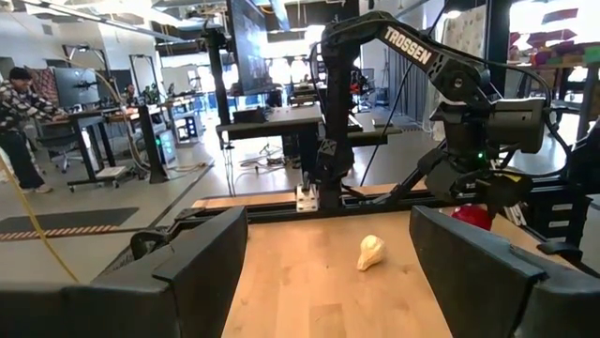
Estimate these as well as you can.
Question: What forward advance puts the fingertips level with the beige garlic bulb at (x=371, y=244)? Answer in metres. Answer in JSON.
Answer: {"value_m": 0.350}

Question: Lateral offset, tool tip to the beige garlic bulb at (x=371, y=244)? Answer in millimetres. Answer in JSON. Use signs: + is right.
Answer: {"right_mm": 107}

